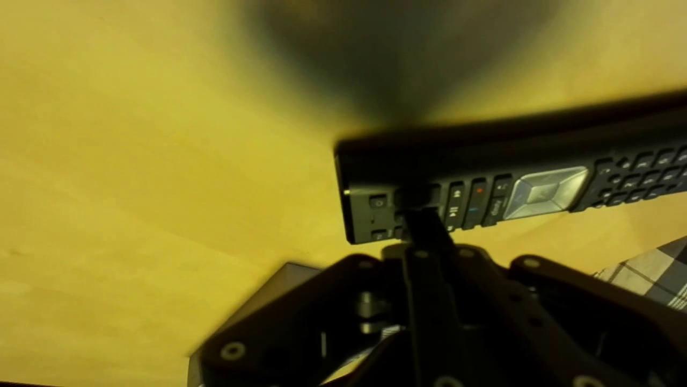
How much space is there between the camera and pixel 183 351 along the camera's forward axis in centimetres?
34.0

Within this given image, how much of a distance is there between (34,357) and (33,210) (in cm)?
19.5

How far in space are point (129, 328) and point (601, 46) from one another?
1.106 feet

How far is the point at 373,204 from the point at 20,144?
14.8 cm

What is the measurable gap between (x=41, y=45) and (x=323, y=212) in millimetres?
137

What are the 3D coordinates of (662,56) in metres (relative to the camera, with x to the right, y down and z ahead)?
(0.135, -0.059, 0.167)

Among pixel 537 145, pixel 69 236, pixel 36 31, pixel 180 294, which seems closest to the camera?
pixel 36 31

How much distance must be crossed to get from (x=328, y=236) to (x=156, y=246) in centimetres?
9.8

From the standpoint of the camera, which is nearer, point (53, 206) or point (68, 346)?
point (53, 206)

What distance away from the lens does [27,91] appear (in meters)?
0.144

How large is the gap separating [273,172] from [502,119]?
0.360 ft

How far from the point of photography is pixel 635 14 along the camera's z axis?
0.495 feet

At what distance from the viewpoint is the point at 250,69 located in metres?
0.148

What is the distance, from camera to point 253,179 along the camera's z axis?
0.192 metres

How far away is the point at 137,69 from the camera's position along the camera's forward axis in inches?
5.63

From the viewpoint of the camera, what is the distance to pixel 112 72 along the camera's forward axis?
0.469 feet

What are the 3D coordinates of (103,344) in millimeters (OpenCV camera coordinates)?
(-188, 116, 310)

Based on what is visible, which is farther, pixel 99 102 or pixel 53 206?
pixel 53 206

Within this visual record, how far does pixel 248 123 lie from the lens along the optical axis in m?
0.167

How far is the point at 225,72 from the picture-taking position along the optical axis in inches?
5.82

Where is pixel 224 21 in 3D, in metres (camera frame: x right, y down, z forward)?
(-0.040, -0.059, 0.134)

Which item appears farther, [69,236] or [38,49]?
[69,236]

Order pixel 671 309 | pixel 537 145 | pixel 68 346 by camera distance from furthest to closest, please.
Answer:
1. pixel 68 346
2. pixel 537 145
3. pixel 671 309
